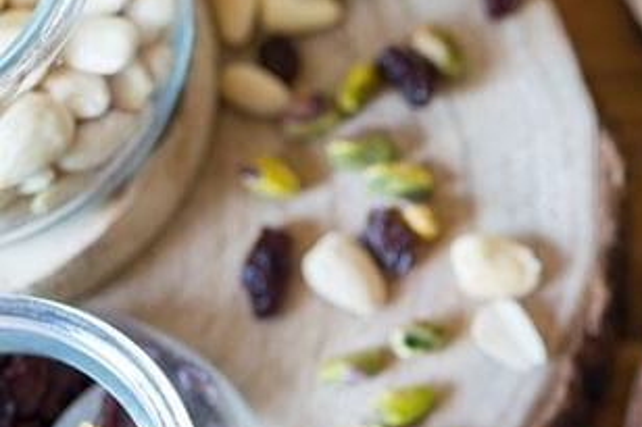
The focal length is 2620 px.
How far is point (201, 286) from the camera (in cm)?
52.4
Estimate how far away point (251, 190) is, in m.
0.529
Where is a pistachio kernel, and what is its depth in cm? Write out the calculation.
Position in the image: (353, 365)
Edges: (319, 375), (384, 357)
Apparent size = √((384 − 319)² + (375 − 357)²) = 67 px
Actual size ≈ 1.3 cm
Distance from the camera = focal length × actual size ÷ apparent size = 2620 × 1.3 ÷ 67 = 50.8 cm
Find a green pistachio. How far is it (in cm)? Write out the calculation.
Position in the image: (361, 151)
Edges: (328, 155), (394, 146)
Apparent size = √((394 − 328)² + (155 − 146)²) = 67 px
Actual size ≈ 1.3 cm
Distance from the camera = focal length × actual size ÷ apparent size = 2620 × 1.3 ÷ 67 = 50.8 cm
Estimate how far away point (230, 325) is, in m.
0.522
